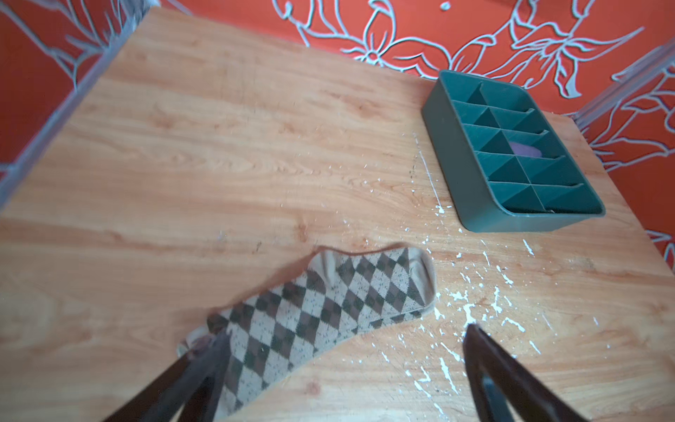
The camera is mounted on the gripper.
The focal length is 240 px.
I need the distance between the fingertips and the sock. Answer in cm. 21.4cm.
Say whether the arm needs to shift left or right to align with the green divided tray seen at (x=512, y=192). Right.
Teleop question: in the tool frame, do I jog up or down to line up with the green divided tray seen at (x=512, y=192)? Down.
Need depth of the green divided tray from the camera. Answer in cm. 41.9cm.
